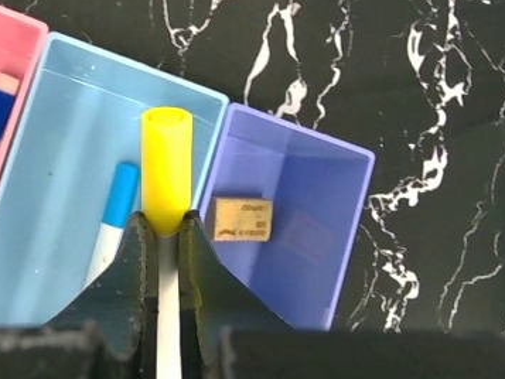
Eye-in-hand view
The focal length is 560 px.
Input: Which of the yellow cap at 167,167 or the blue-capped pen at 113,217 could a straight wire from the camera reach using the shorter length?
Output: the yellow cap
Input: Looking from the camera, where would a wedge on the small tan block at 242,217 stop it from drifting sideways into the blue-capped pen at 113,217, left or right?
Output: left
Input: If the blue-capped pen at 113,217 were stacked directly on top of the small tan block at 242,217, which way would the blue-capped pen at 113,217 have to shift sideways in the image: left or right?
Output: right
